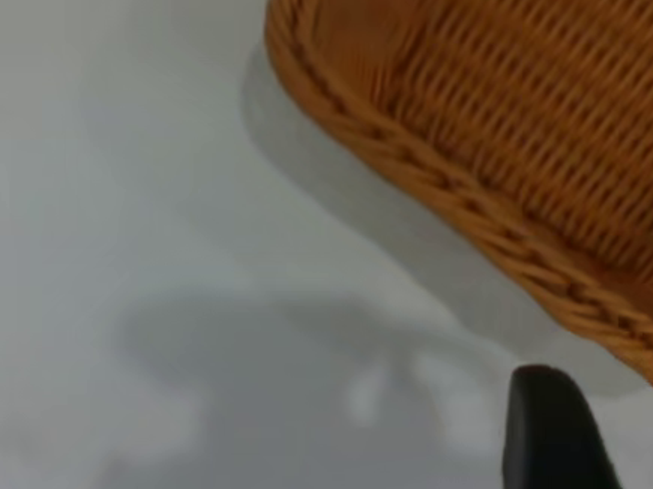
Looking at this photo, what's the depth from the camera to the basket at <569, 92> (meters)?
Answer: Maybe 0.358m.
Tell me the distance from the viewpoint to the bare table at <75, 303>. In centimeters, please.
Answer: 35.0cm.
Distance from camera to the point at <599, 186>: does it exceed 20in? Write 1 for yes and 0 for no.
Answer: 0
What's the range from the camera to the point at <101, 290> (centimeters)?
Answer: Approximately 35.1cm.
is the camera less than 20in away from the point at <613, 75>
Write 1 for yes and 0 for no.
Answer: 1
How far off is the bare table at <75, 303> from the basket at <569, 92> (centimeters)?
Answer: Best guess: 20.7cm.
